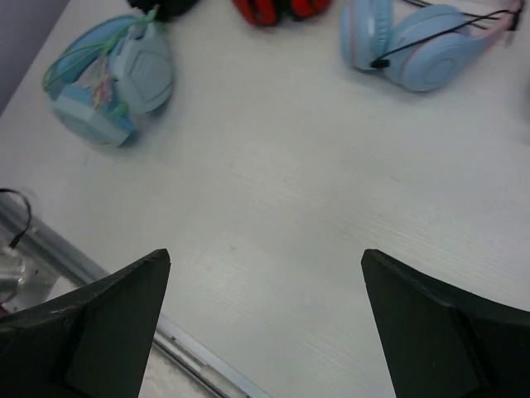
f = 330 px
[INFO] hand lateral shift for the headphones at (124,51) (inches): left 6.9
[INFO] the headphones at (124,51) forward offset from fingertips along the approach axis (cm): 32.9
